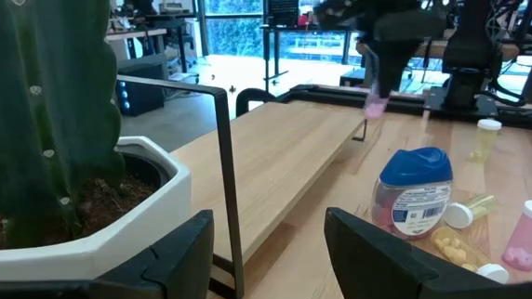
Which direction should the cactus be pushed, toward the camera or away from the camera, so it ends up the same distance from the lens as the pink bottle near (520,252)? away from the camera
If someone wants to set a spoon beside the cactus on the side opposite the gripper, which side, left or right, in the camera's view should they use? left
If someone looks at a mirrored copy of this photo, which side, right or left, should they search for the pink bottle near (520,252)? left
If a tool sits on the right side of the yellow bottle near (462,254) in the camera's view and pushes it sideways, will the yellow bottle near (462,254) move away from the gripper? no
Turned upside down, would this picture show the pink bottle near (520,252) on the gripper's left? yes
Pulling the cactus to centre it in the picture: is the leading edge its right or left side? right
